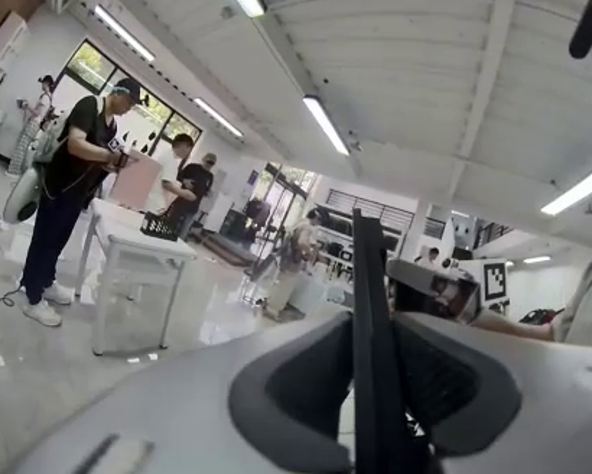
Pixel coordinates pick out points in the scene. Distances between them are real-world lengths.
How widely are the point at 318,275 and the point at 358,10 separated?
3073 mm

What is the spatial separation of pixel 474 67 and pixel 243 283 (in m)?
4.270

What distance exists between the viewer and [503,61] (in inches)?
31.23

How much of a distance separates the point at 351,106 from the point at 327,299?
262.5cm

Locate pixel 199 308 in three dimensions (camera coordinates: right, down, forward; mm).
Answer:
(-1151, 842, 2611)

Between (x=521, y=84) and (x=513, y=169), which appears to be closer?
(x=521, y=84)

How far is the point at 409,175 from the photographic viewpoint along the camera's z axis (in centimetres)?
348.5

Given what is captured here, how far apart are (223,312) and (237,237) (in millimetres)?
3575

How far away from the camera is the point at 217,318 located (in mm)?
2542

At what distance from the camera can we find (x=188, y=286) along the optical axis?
2.998 metres

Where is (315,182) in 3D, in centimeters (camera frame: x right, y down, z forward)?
(45.0, -133.7, 530.0)

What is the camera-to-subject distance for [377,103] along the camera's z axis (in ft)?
6.960

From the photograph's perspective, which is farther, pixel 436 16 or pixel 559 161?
pixel 559 161

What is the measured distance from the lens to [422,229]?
352.6cm

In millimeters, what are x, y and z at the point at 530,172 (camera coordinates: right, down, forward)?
(2847, -741, 1599)

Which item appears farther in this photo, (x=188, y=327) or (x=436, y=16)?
(x=188, y=327)

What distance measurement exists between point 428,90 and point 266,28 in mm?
1674

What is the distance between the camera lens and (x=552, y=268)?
2864 mm

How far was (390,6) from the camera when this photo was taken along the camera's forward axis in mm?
956

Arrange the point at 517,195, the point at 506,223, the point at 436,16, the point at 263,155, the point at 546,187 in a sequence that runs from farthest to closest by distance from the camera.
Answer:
1. the point at 263,155
2. the point at 506,223
3. the point at 517,195
4. the point at 546,187
5. the point at 436,16

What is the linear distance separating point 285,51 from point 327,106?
1.038m

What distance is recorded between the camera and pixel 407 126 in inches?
88.12

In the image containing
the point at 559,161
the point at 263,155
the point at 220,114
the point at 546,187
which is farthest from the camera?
the point at 263,155
